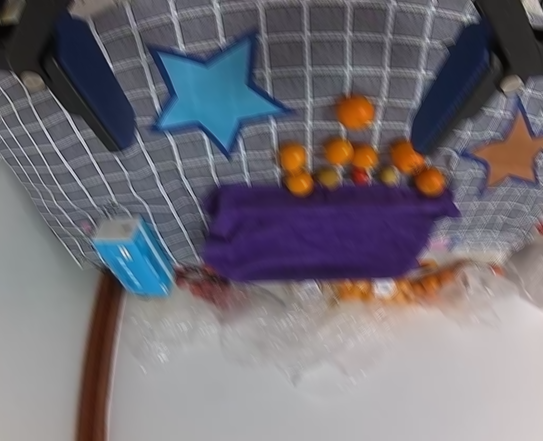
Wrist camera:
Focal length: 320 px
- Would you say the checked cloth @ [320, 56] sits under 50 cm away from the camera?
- yes
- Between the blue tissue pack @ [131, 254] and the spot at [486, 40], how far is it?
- 50.9 cm
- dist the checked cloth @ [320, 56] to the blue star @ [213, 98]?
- 12.6 cm
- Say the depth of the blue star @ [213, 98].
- 34.3 cm
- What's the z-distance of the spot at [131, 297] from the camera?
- 77.9 cm
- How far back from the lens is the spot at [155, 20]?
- 26.5 cm
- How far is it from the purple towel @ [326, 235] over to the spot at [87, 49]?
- 49.7 cm
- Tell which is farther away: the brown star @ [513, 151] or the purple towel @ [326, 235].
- the purple towel
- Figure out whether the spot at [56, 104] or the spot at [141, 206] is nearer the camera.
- the spot at [56, 104]
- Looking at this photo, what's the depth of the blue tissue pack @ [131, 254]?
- 47.5 cm
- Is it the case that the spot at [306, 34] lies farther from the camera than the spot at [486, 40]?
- yes
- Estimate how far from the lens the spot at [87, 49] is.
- 7.3 cm
